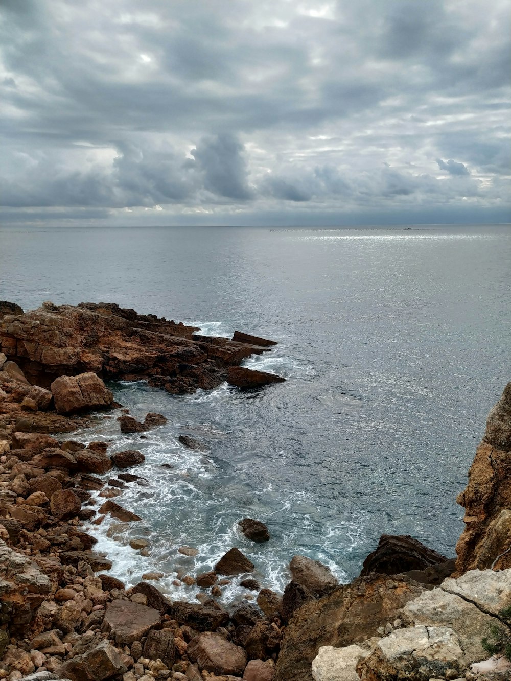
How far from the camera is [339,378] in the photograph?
44781mm

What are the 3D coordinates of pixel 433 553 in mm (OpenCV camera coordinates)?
(7321, 8760, 19844)

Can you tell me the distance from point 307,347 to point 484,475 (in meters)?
43.1

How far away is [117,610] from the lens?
15.5 m

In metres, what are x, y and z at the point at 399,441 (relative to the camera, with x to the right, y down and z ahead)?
(9.67, 6.78, 32.34)

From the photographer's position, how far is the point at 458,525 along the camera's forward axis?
24.0 m

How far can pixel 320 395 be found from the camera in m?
40.8

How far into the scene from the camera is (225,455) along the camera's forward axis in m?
31.0

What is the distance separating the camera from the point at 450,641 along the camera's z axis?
8.33m

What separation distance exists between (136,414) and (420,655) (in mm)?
31115

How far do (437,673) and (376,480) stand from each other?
2068cm

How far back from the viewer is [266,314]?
244 feet

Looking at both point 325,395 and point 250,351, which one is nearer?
point 325,395

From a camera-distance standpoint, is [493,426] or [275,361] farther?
[275,361]

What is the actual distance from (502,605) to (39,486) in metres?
20.4

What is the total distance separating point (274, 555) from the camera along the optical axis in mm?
21453

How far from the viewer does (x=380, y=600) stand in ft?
39.2

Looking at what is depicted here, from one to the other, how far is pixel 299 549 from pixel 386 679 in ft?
47.7

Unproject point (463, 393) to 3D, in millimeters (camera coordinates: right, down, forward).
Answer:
(17242, 4358, 39969)

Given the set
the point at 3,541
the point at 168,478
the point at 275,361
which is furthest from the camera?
the point at 275,361

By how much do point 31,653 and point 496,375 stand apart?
41844 mm

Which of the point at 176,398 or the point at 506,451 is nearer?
the point at 506,451

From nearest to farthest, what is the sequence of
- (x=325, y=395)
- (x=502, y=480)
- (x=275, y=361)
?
1. (x=502, y=480)
2. (x=325, y=395)
3. (x=275, y=361)
